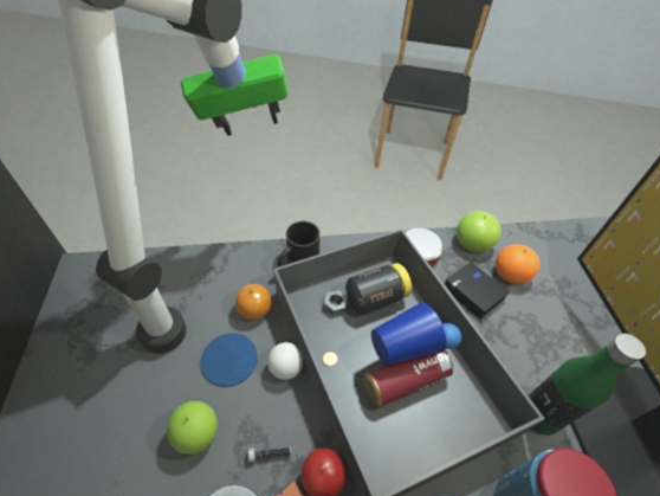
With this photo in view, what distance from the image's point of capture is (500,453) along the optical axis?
603 mm

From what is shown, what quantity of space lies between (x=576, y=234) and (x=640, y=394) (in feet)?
1.155

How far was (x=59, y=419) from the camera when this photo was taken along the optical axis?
0.601m

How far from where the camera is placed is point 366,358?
68.6 cm

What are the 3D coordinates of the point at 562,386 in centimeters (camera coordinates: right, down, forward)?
(30.1, 18.0, 54.0)

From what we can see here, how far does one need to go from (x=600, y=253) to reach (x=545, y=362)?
199mm

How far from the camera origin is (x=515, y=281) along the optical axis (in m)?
0.774

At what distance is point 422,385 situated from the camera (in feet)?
2.048

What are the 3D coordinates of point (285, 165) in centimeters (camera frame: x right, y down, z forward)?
(-27.6, -50.9, 248.2)

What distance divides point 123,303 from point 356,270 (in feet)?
1.458

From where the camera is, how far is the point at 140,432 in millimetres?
596

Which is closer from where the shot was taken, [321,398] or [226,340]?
[321,398]

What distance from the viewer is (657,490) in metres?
0.574

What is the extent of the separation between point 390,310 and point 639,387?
404 millimetres

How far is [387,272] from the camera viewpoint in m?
0.717

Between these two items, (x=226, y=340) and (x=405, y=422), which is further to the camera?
(x=226, y=340)

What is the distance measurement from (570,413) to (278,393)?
0.412m

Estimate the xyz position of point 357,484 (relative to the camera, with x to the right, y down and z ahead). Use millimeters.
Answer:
(37, 324, 558)

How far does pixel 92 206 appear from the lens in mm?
2191

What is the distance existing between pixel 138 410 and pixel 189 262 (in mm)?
292
